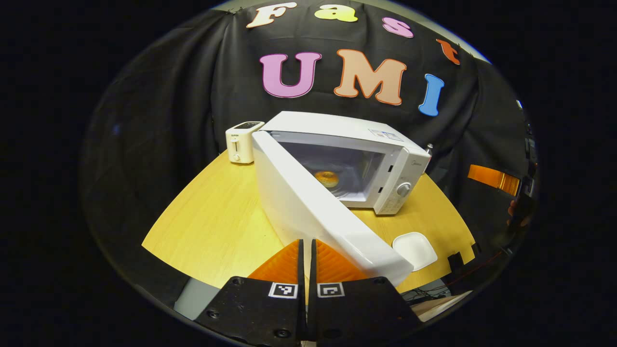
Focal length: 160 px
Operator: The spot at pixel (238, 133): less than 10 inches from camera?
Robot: No
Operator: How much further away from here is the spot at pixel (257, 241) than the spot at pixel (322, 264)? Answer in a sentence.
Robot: The depth offset of the spot at pixel (257, 241) relative to the spot at pixel (322, 264) is 8.9 inches.
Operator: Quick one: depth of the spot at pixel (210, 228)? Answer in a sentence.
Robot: The depth at the spot at pixel (210, 228) is 12.9 inches.
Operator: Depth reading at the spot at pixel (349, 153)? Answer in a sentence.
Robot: The distance from the camera to the spot at pixel (349, 153) is 21.7 inches.
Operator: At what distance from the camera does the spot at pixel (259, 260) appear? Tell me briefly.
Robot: The depth of the spot at pixel (259, 260) is 11.0 inches.
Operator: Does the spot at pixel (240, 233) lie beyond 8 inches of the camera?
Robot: Yes
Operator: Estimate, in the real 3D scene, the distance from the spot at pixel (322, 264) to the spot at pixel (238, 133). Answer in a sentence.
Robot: From the spot at pixel (322, 264) to the spot at pixel (238, 133) it is 23.7 inches.
